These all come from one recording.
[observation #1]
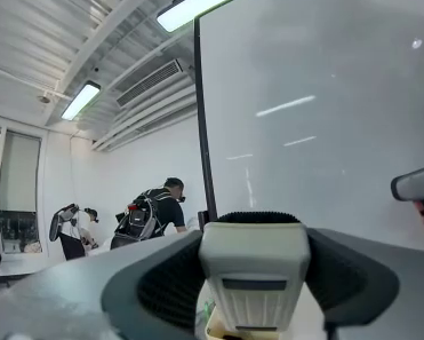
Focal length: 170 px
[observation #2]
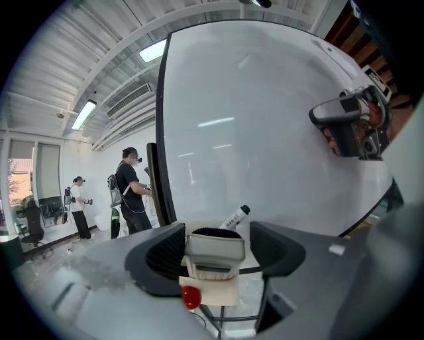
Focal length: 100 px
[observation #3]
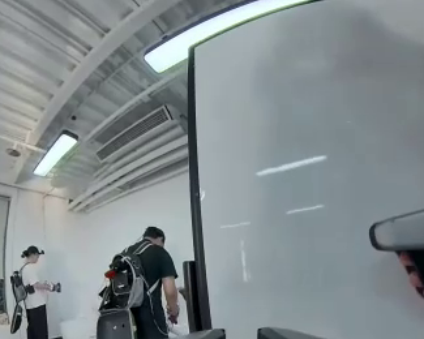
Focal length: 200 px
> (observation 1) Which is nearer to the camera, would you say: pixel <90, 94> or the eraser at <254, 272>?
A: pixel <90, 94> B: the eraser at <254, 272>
B
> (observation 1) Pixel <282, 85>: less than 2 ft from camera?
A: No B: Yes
B
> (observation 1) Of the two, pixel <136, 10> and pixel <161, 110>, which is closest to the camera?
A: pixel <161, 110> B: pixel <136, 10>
B
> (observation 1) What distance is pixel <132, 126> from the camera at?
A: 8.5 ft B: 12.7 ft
A
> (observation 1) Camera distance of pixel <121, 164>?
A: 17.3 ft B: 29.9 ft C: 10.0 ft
C
